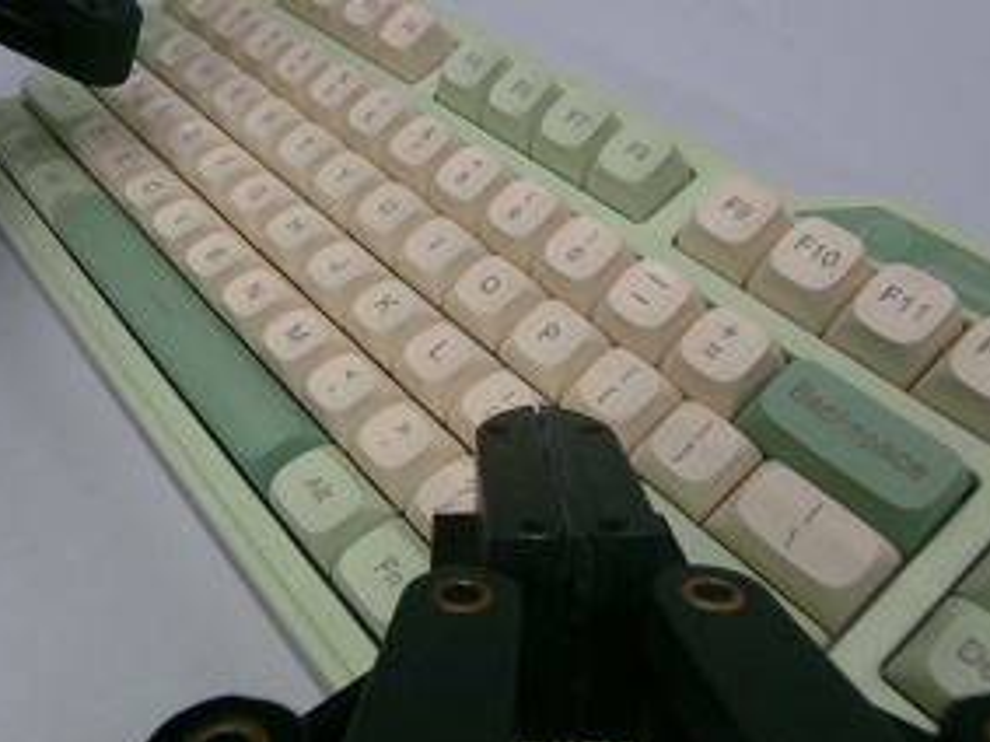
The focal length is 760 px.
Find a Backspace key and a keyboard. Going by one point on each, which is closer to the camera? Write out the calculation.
Backspace key: pixel (855, 456), depth ≈ 12.9 cm
Keyboard: pixel (257, 225), depth ≈ 19.3 cm
Comparison: 12.9 < 19.3
Closer to the camera: Backspace key
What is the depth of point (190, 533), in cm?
18.1
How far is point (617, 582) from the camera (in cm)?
7.3
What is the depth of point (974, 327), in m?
0.133
